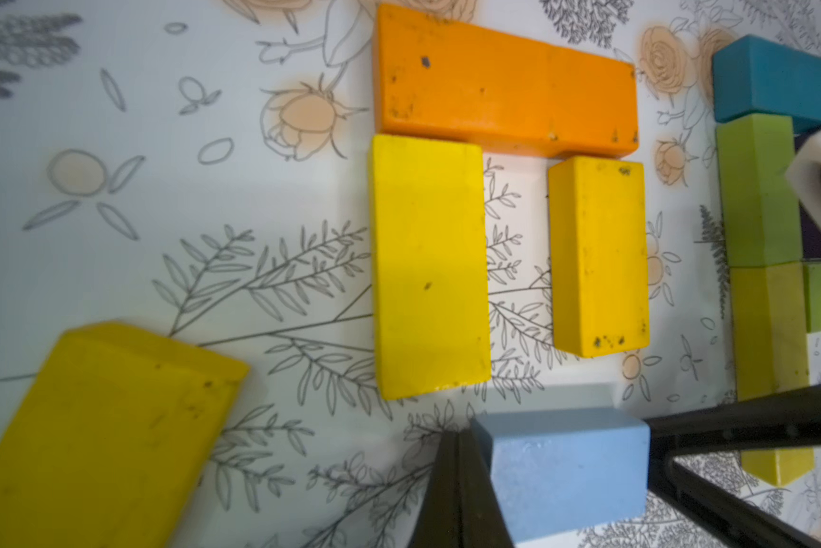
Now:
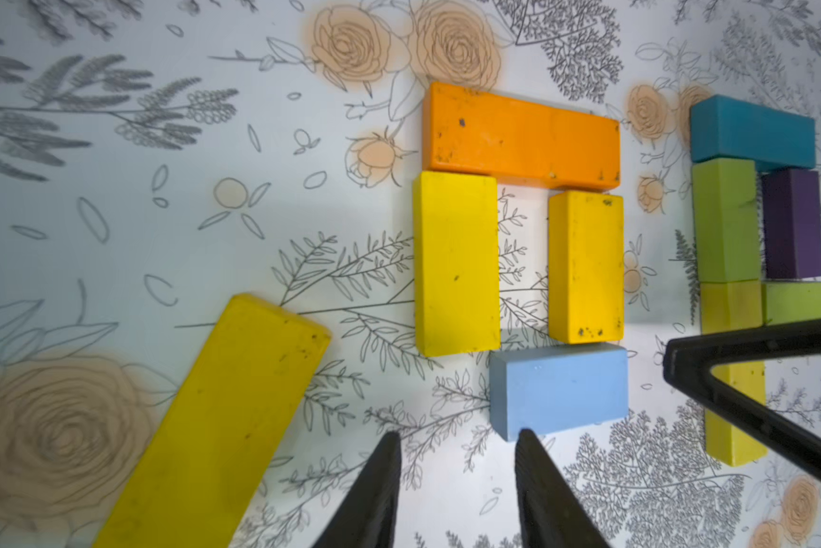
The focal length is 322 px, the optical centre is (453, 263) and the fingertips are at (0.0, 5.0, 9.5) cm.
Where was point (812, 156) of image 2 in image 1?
out of view
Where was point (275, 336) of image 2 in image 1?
[141, 388]
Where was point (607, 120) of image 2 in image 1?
[619, 63]
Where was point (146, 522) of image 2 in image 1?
out of view
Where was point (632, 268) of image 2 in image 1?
[652, 255]
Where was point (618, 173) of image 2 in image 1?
[636, 132]
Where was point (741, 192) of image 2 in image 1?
[777, 155]
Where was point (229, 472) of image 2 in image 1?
out of view
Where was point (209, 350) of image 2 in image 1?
[24, 420]
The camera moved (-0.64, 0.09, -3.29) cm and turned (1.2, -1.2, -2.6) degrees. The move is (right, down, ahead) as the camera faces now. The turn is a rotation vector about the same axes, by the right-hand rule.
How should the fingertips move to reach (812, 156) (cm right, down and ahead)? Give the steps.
In image 1: out of view, so can't triangulate
Depth by eye ≈ 19.3 cm
Right of the camera ≈ 21.6 cm
Down from the camera ≈ -6.1 cm
From the fingertips = (right, down, depth) − fingertips = (21.6, -6.1, 19.3) − (0.0, 5.0, 9.5) = (21.6, -11.1, 9.8) cm
Is that point where the fingertips would close? no
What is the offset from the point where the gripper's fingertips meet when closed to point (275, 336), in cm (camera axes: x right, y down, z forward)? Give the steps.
In image 1: (141, 388)
Lens distortion: small
Without the rotation = (141, 388) rotated by (-1.2, 1.2, 2.6) degrees = (146, 379)
Parallax in x = 146 − 275 = -129 px
Pixels from centre = 146 − 453 = -307 px
Depth = (focal length × move right − pixels from centre × move ahead) / parallax = (322 × (-0.64) − (-307) × (-3.29)) / (-129) = (-206.08 − 1010.03) / (-129) = -1216.11 / (-129) = 9.4 cm
Right of the camera = (x − centre x) × depth / focal length = (275 − 453) × 9.4 / 322 = -5.2 cm
Down from the camera = (y − centre y) × depth / focal length = (336 − 263) × 9.4 / 322 = 2.1 cm
From the fingertips = (right, down, depth) − fingertips = (-5.2, 2.1, 9.4) − (0.0, 5.0, 9.5) = (-5.2, -2.9, -0.1) cm
Is that point where the fingertips would close? no
